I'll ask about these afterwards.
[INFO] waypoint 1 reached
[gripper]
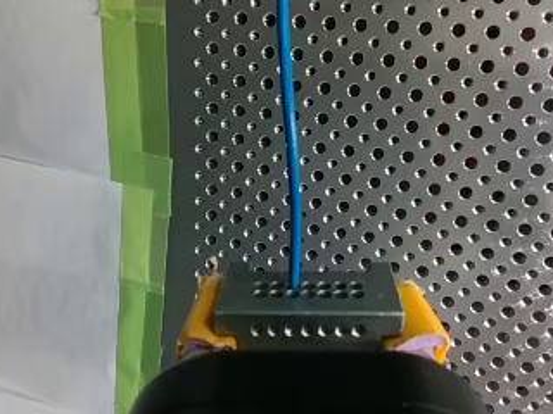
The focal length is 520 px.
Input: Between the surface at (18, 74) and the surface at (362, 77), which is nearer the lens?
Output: Should be the surface at (362, 77).
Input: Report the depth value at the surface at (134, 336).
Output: I'd estimate 45.0 centimetres.
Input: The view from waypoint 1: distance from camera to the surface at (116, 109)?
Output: About 39.7 centimetres.
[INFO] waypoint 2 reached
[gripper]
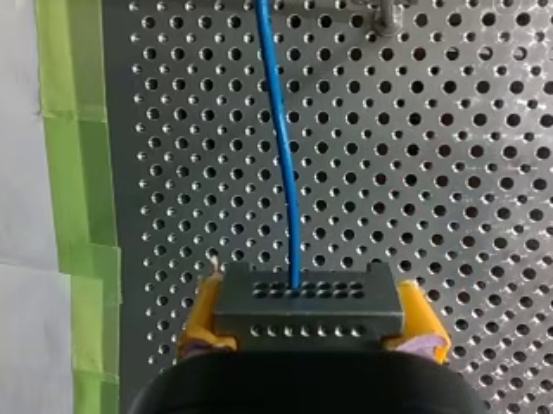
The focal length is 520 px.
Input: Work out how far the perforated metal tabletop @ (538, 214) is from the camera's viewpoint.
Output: Estimated at 33.5 centimetres.
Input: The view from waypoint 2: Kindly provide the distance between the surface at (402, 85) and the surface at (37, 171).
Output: Roughly 27.3 centimetres in a straight line.
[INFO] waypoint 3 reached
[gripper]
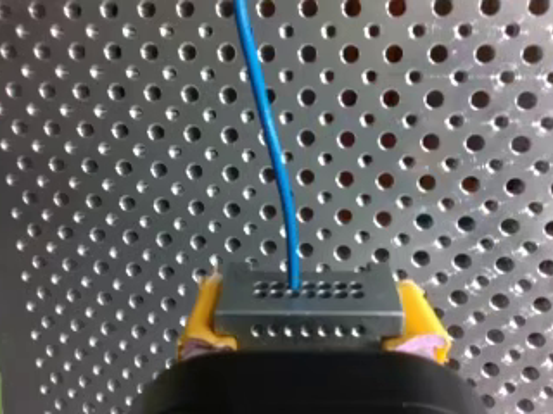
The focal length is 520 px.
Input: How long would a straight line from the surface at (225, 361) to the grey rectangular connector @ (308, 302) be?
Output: My estimate is 3.3 centimetres.
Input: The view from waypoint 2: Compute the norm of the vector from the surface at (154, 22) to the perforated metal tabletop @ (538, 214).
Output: Roughly 28.6 centimetres in a straight line.
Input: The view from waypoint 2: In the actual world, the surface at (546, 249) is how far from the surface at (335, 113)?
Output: Approximately 16.5 centimetres.
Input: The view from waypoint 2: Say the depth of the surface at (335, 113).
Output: Around 34.6 centimetres.
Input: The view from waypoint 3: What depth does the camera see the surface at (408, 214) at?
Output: About 25.9 centimetres.
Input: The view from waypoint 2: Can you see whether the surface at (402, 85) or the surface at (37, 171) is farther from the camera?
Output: The surface at (37, 171).
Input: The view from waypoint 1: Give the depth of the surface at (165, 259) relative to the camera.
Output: 42.0 centimetres from the camera.
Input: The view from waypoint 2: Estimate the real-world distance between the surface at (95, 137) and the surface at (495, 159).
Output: approx 27.7 centimetres
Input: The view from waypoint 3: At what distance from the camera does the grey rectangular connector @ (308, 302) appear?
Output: It's roughly 11.2 centimetres from the lens.
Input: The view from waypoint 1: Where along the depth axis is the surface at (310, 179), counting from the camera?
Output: Roughly 36.9 centimetres from the viewpoint.
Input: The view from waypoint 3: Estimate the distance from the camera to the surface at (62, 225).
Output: Around 30.6 centimetres.
